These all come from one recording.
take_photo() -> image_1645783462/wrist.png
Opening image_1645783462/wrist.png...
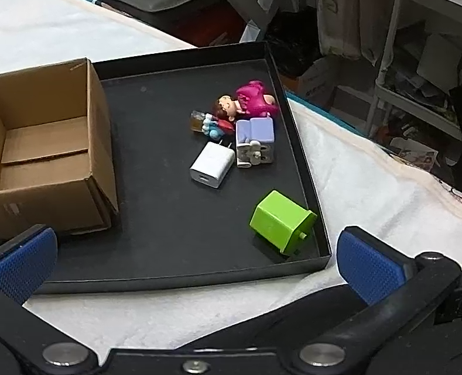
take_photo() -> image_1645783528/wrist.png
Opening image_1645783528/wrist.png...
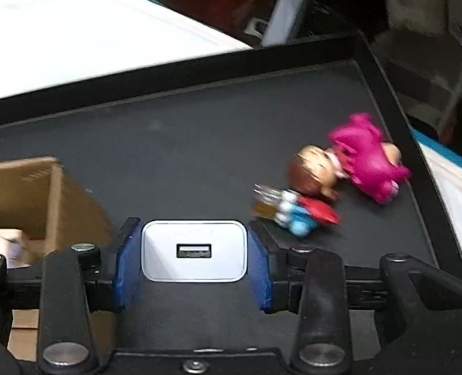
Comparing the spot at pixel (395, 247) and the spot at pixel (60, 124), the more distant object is the spot at pixel (60, 124).
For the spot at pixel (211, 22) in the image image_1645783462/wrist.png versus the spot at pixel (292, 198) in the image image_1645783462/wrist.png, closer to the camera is the spot at pixel (292, 198) in the image image_1645783462/wrist.png.
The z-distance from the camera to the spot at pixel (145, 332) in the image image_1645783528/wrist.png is 275 millimeters.
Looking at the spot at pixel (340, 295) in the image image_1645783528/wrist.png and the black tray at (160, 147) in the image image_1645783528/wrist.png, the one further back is the black tray at (160, 147) in the image image_1645783528/wrist.png.
